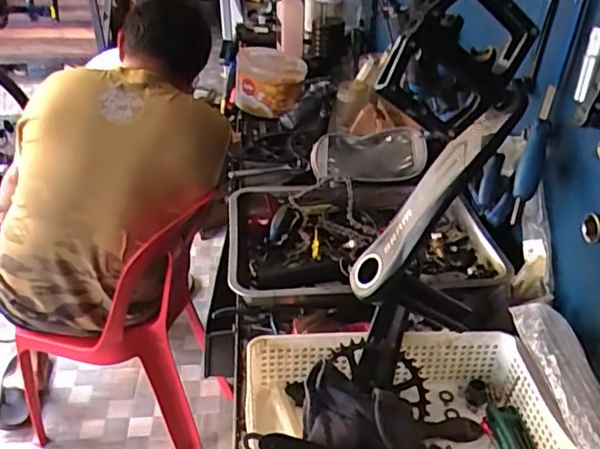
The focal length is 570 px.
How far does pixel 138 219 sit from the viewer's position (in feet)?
3.864

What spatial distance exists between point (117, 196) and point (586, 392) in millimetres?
906

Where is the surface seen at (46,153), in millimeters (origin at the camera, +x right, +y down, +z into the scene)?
(-528, -148, 1184)

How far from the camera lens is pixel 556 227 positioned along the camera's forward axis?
2.455ft

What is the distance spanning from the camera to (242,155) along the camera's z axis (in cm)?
122.3

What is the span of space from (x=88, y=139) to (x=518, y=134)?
0.824 m

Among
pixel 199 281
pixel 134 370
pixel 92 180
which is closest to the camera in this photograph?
pixel 92 180

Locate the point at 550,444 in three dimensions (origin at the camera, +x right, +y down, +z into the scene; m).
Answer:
(0.265, 0.234, 0.603)

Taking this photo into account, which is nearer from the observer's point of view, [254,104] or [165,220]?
[165,220]

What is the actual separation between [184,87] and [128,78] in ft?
0.395

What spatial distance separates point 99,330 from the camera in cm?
134.8

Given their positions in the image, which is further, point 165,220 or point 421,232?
point 165,220

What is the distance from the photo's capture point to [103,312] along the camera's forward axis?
1.317 metres

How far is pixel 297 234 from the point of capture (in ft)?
2.979

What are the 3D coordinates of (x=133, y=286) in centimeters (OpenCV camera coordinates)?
(-38.2, 14.2, 130.4)

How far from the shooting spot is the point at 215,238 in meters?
2.401

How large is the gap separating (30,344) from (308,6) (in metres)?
1.186

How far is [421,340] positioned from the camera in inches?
27.15

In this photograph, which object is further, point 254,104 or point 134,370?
point 134,370

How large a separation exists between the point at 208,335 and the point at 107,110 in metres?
0.528

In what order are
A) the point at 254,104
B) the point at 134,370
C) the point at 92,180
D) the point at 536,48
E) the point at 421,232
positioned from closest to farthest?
1. the point at 421,232
2. the point at 536,48
3. the point at 92,180
4. the point at 254,104
5. the point at 134,370

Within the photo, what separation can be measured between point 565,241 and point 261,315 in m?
0.423

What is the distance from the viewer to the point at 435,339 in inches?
27.28
